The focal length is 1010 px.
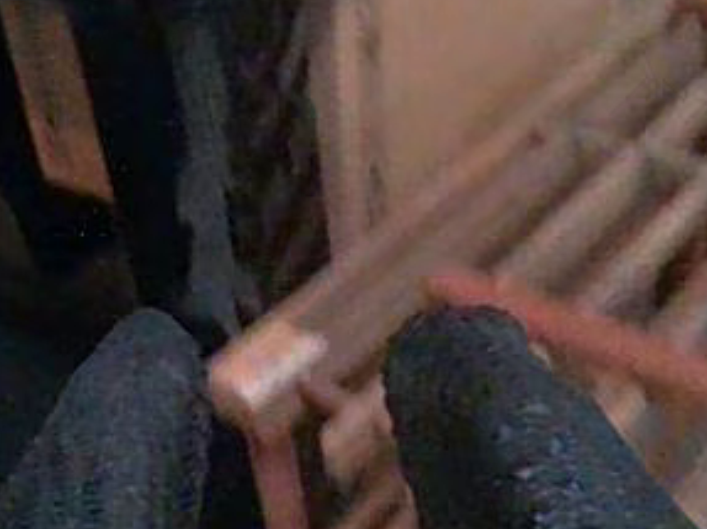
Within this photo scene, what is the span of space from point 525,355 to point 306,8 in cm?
42.3

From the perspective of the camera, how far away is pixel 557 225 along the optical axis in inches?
20.98

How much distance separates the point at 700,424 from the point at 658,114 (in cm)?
26.2

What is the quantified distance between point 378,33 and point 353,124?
1.98 inches

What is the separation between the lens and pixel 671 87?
25.66 inches

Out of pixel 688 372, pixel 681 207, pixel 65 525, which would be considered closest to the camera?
pixel 65 525

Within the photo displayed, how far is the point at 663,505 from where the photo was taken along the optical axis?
73mm

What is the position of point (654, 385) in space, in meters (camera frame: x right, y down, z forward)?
(0.122, 0.050, 0.429)

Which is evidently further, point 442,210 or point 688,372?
point 442,210

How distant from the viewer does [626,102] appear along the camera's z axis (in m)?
0.629

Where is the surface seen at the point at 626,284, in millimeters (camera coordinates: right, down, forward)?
(128, 9, 494)

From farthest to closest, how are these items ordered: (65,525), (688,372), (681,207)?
(681,207) > (688,372) > (65,525)

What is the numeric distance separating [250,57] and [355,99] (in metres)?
0.114

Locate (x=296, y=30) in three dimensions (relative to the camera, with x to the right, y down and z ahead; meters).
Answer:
(-0.027, -0.110, 0.468)

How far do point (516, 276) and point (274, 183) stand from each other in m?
0.126

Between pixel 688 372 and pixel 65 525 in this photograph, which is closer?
pixel 65 525

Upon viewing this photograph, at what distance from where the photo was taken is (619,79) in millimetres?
652

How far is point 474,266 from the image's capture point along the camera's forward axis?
1.742ft

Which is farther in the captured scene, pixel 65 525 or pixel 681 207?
pixel 681 207

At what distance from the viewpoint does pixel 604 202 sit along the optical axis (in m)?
0.548

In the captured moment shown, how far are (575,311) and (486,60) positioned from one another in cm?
25.3

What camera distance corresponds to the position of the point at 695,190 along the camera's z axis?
1.786 ft

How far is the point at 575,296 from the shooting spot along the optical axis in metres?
0.511
